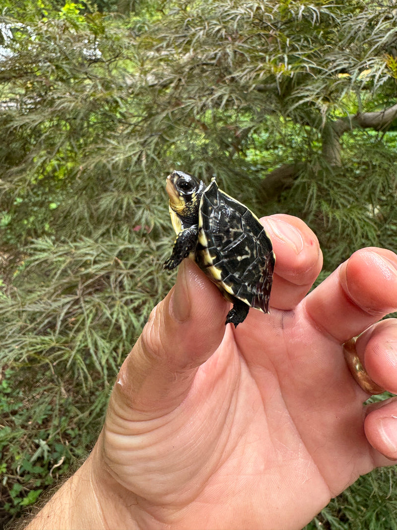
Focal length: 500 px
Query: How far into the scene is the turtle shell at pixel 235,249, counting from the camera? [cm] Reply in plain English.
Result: The distance between the camera and the turtle shell at pixel 235,249 comes out to 11.7 cm.
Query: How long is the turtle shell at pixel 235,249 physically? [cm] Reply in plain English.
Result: Tip to tip, the turtle shell at pixel 235,249 measures about 3.2 cm.
